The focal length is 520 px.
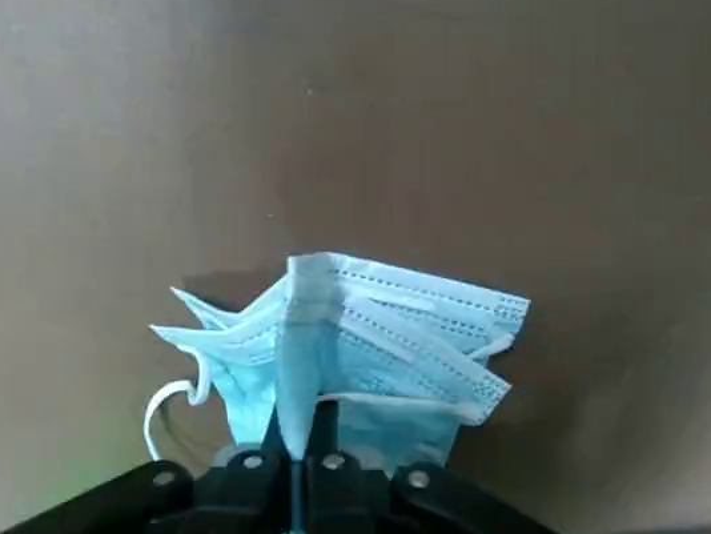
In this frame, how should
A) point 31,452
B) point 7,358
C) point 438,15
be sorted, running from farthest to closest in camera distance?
point 31,452
point 7,358
point 438,15

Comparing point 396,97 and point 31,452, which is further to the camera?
point 31,452

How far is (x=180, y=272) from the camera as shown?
0.159 m

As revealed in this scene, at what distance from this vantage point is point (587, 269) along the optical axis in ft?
0.472

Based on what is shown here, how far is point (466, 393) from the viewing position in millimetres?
151

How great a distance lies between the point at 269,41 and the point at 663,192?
103mm

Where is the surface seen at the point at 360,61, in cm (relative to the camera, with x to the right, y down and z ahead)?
(0.1, -4.8, 11.9)

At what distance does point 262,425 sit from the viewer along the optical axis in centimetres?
16.7

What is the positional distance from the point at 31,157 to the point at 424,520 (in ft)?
0.453

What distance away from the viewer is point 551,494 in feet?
0.661

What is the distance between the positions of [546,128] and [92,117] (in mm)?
116

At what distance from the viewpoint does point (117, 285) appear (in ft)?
0.542

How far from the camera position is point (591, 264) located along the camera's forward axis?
0.468 feet

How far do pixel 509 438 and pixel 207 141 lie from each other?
5.60 inches

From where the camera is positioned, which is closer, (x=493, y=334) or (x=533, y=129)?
(x=533, y=129)

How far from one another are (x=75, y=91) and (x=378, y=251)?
3.58 inches

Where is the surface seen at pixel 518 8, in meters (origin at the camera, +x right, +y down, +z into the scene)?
(0.035, -0.055, 0.109)

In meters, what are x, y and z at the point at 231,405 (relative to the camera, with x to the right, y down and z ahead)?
(-0.041, 0.046, 0.170)

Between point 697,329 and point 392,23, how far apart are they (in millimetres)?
121

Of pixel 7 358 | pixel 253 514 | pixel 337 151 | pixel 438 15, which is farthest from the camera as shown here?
pixel 7 358

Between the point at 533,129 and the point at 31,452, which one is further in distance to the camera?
the point at 31,452

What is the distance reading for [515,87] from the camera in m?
0.119

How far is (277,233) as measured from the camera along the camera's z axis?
0.485 feet
